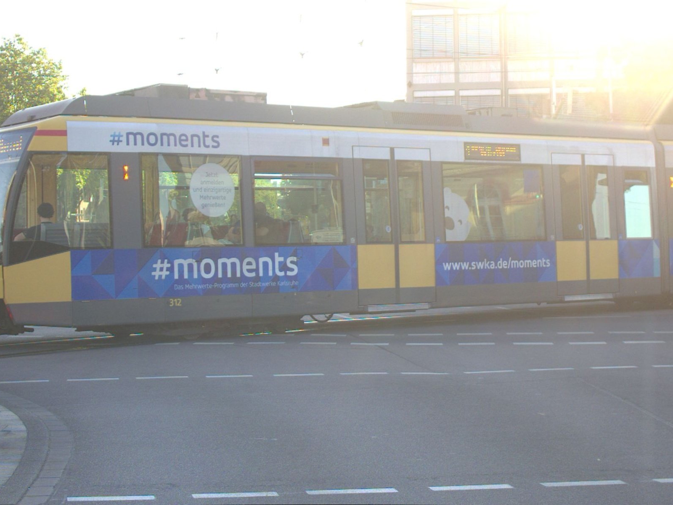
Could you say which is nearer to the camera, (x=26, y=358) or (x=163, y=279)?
(x=26, y=358)

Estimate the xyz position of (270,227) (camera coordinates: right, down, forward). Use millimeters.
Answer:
(-932, -347, 20348)

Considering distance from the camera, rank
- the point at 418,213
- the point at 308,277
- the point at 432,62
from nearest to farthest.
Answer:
the point at 308,277 < the point at 418,213 < the point at 432,62

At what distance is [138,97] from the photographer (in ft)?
63.7

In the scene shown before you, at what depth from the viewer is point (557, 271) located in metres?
23.6

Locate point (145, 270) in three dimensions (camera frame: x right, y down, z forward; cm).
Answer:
(-250, 23, 1884)

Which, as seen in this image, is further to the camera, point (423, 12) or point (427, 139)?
point (423, 12)

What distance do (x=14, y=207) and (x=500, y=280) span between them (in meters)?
8.22

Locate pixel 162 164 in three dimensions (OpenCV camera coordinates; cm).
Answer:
(-262, -132, 2170)

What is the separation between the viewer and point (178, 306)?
19105 millimetres

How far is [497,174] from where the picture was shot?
26.3 metres

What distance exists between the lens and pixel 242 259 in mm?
19771

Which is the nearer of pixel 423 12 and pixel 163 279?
pixel 163 279

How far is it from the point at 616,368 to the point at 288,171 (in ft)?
21.1

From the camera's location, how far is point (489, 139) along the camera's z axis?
899 inches

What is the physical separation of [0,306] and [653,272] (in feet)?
39.6

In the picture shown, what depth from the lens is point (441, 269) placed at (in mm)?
22069

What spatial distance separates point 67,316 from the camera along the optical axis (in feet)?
60.0

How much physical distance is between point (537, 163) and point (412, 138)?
2649mm

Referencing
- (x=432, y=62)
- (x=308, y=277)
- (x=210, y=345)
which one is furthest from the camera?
(x=432, y=62)

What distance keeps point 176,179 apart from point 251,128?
1477mm

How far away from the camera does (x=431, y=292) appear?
21889mm

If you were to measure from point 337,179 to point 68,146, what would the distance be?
4257 millimetres
